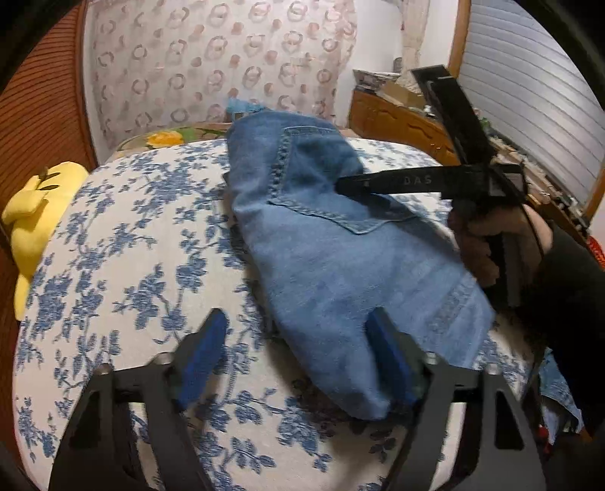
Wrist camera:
I'd like to know the distance between point x=149, y=144 and point x=217, y=228. Measure in cm. Leave out the unit.
Answer:
107
How far is point x=397, y=151 away from point x=104, y=225? Measure in cm. Leave out the unit.
Answer:
50
Which one is more in the foreground, point x=149, y=144 or point x=339, y=416?
Answer:
point x=339, y=416
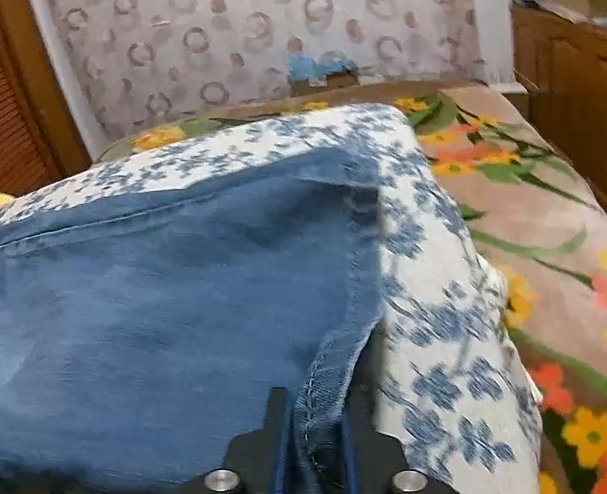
I'd like to know the distance between point x=127, y=478 and point x=595, y=169. Measure in cm. Leave out the unit.
Answer:
173
How far is point x=402, y=379 away from point x=108, y=250? Measure in cm. Leave out the unit.
Answer:
20
Which one is more in the foreground, point x=595, y=169 or point x=127, y=478?
Answer:
point x=127, y=478
